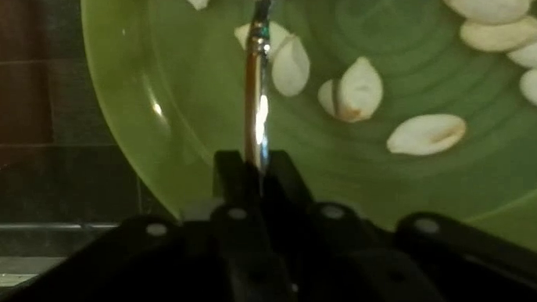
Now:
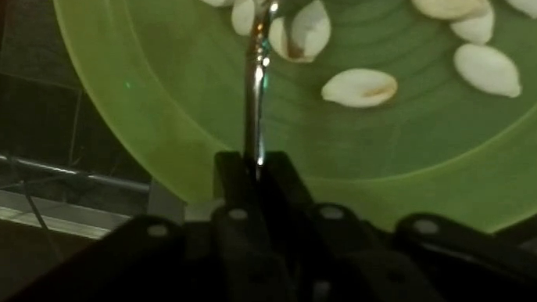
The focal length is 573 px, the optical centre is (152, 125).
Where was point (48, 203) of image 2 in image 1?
hidden
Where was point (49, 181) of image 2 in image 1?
hidden
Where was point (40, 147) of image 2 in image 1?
[111, 207]
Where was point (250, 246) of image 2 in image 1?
on the gripper
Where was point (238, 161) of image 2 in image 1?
on the gripper
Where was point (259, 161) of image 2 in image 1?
on the gripper
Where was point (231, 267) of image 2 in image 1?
on the gripper
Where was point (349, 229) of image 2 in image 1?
on the gripper
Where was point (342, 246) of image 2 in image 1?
on the gripper
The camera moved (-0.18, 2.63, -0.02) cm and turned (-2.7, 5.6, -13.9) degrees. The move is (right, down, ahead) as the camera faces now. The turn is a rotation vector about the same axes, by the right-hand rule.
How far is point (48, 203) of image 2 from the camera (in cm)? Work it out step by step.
Match in image 1: hidden, so can't triangulate
Depth by eye ≈ 103.1 cm
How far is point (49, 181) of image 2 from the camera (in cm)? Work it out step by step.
Match in image 1: hidden, so can't triangulate
Depth by eye ≈ 105.0 cm
